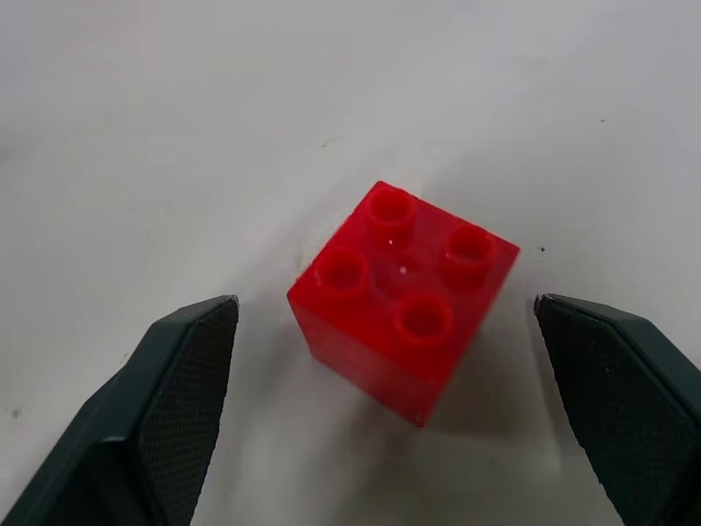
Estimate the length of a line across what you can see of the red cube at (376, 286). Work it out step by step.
True span: about 3.1 cm
Opposite edges: (318, 255), (472, 338)
Span in the image = sqrt((472 - 318)^2 + (338 - 255)^2) = 175 px
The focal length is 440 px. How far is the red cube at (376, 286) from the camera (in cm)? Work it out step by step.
Distance = focal length * true span / span in the image = 440 * 3.1 / 175 = 7.8 cm
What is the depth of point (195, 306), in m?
0.087
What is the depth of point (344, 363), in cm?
8.9
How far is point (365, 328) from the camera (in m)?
0.075
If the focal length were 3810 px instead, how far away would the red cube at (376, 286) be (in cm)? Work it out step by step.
Distance = focal length * true span / span in the image = 3810 * 3.1 / 175 = 67.5 cm
